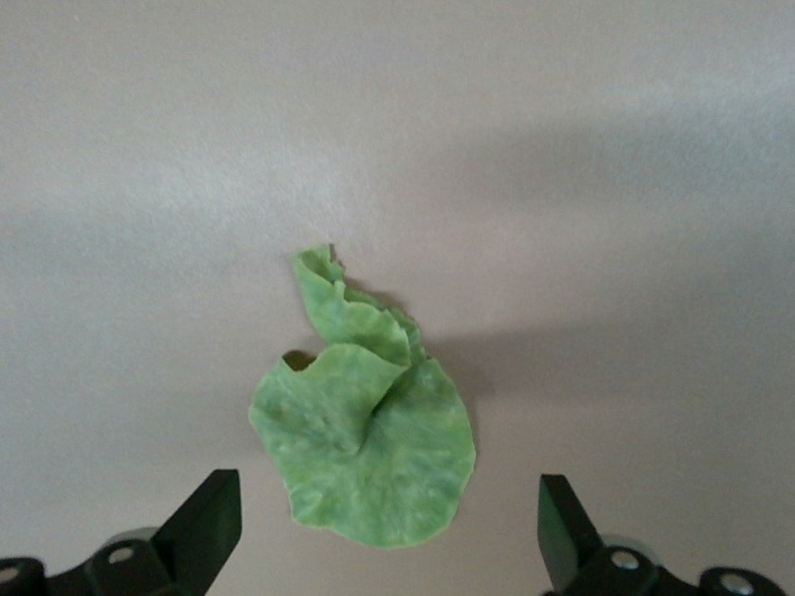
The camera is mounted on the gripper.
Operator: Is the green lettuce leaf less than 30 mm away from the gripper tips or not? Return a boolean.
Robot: False
